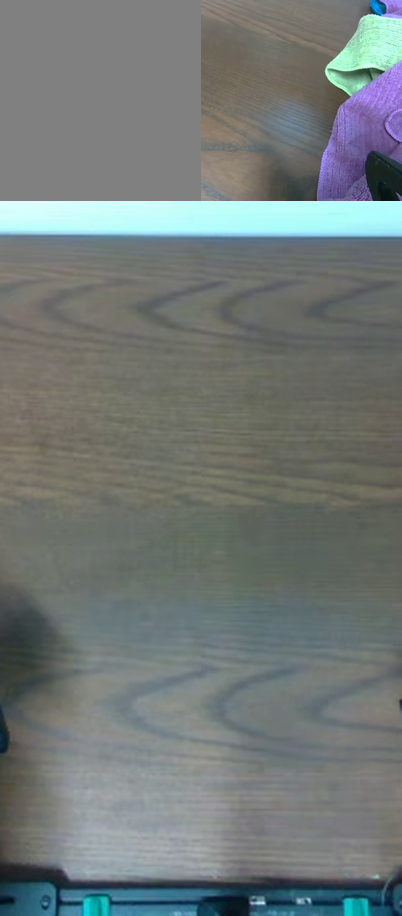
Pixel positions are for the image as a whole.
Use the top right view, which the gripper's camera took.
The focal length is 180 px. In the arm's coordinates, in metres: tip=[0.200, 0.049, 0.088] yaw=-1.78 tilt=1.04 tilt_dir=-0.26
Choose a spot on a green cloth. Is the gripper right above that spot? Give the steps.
Green cloth: at (386, 47)
Going straight down, the gripper lands at: (266, 193)
Offset right in the picture: about 0.141 m
Offset up in the picture: about 0.158 m
Picture right, in the arm's axes = (cos(yaw), sin(yaw)) = (cos(-1.78), sin(-1.78)) = (-0.208, -0.978)
Picture up, in the arm's axes = (-sin(yaw), cos(yaw)) = (0.978, -0.208)
Move = offset right * picture right + offset up * picture up = 0.141 * (-0.208, -0.978) + 0.158 * (0.978, -0.208) = (0.125, -0.171) m
Target = tip + move = (0.200, 0.049) + (0.125, -0.171) = (0.325, -0.122) m
Distance to move = sqrt(0.125^2 + (-0.171)^2) = 0.212 m
Lined up (within 0.02 m)? 0.212 >= 0.02, so no
